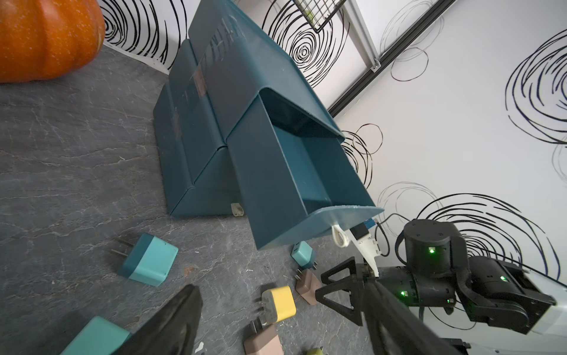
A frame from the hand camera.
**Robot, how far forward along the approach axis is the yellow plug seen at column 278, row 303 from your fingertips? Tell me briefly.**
Approx. 12.5 centimetres.

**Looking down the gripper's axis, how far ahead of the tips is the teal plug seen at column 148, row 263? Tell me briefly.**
9.1 centimetres in the pointing direction.

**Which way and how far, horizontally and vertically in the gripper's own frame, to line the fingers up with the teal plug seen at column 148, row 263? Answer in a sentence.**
Aligning the claw with the teal plug seen at column 148, row 263 in the tool frame takes 14.4 centimetres to the left and 8.4 centimetres down.

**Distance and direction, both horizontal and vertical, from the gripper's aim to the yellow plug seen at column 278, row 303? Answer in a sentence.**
Translate 0.4 centimetres to the left and 20.3 centimetres down.

